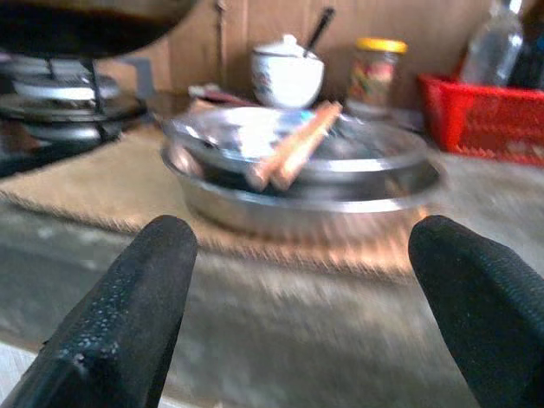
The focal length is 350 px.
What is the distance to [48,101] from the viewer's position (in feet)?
1.38

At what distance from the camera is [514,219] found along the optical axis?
261mm

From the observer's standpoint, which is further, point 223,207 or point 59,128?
point 59,128

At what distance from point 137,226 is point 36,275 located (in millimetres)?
58

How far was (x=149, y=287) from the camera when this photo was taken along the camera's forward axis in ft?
0.22

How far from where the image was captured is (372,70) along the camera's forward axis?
0.52 meters

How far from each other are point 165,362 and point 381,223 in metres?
0.14

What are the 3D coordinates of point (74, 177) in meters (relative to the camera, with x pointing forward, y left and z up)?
(0.247, 0.139, 0.019)

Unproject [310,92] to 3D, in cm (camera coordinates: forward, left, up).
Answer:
(55.3, -6.1, 17.6)

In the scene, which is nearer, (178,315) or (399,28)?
(178,315)

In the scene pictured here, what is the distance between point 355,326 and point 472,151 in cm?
35.3

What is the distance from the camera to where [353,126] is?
0.27 meters

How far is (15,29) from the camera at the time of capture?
0.34 meters

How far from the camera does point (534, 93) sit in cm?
36.4

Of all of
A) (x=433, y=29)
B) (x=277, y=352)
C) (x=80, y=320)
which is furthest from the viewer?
(x=433, y=29)

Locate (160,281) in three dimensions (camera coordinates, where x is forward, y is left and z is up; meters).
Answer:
(0.072, 0.023, -0.016)

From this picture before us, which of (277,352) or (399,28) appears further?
(399,28)

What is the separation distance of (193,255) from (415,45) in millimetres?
596

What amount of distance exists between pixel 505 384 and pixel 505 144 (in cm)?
42.1

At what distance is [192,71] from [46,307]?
0.58m

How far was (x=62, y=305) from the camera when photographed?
0.19 meters

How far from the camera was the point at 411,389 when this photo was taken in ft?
0.49

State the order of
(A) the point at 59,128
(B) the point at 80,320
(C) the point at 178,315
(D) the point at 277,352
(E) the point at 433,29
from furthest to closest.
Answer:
(E) the point at 433,29 → (A) the point at 59,128 → (D) the point at 277,352 → (C) the point at 178,315 → (B) the point at 80,320
